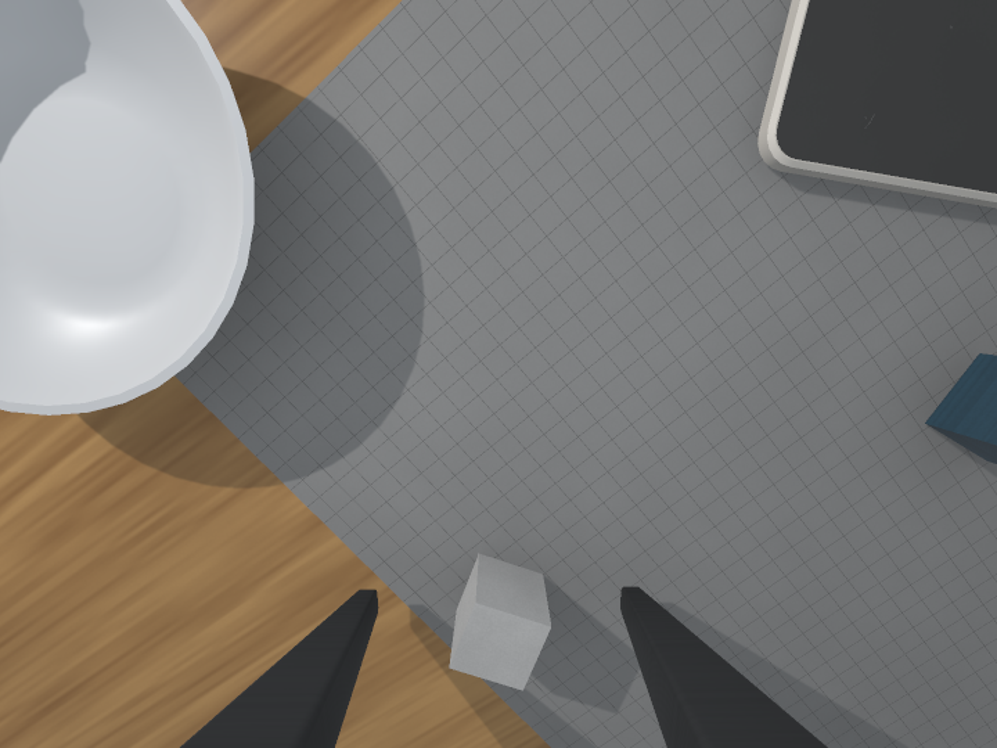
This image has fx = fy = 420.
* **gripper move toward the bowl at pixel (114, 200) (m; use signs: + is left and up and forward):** [0.13, 0.15, 0.01]
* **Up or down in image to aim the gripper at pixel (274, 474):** up
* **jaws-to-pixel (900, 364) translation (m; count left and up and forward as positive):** [-0.15, 0.09, 0.01]
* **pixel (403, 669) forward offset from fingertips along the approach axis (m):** 0.01
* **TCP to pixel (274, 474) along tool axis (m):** 0.01
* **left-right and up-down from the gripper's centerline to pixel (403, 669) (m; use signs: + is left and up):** [0.04, -0.04]
